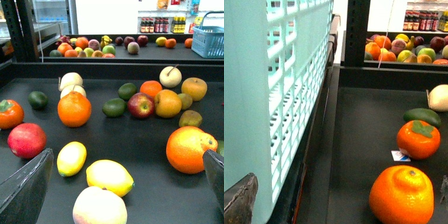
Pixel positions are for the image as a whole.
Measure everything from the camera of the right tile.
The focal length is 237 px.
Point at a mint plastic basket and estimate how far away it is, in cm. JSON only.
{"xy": [227, 94], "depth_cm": 11.4}
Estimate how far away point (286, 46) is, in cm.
17.4
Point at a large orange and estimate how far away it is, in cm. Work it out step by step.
Position in the image: (402, 198)
Edge pixels: (369, 198), (434, 198)
Apparent span = 434 - 369 = 65 px
Actual span ≈ 8.6 cm
Distance = focal length × actual span / apparent span = 237 × 8.6 / 65 = 31.4 cm
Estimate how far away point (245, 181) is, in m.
0.091
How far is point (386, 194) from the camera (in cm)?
31.2
